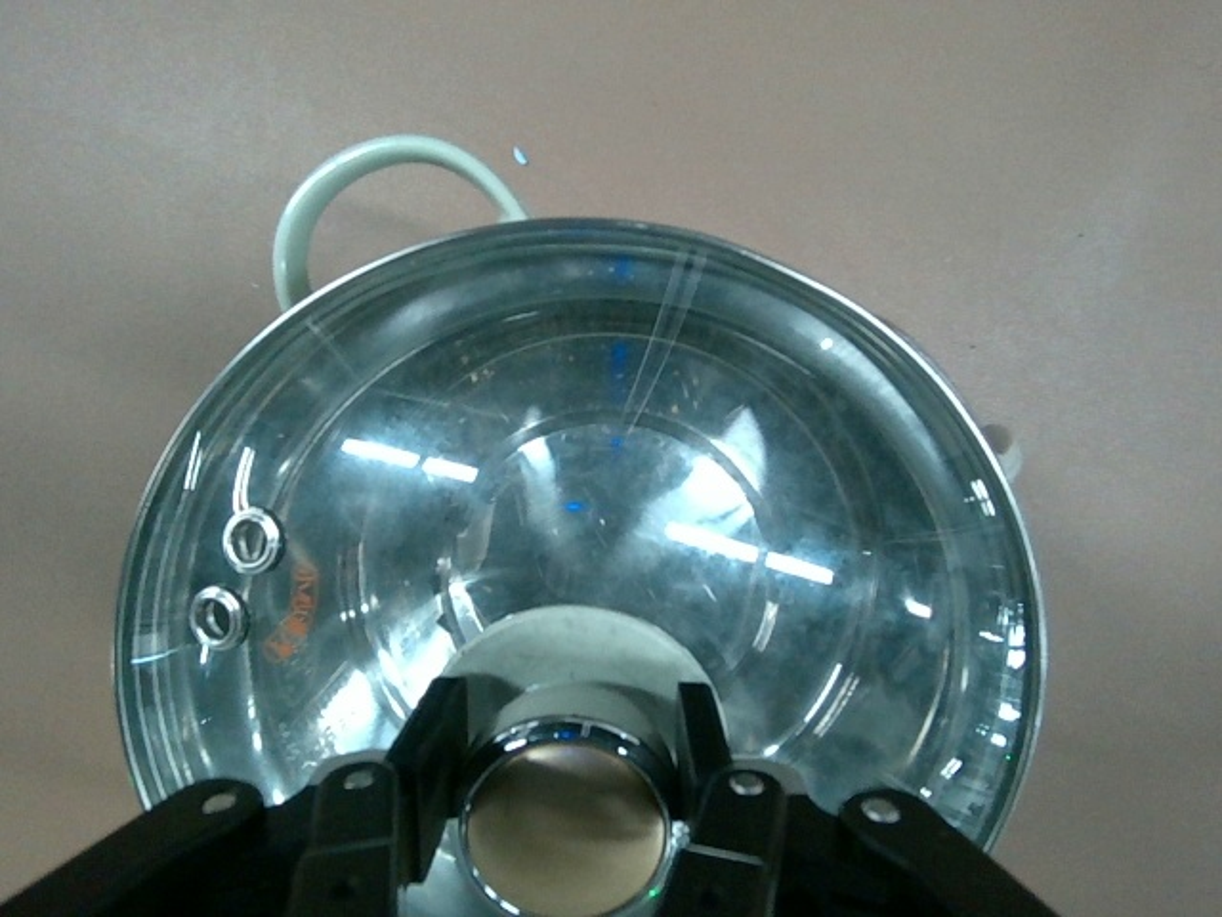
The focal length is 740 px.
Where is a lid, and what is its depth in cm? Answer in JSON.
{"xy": [631, 419], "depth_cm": 19.3}
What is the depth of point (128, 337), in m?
0.320
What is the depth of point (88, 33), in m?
0.302
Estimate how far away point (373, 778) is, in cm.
11.5
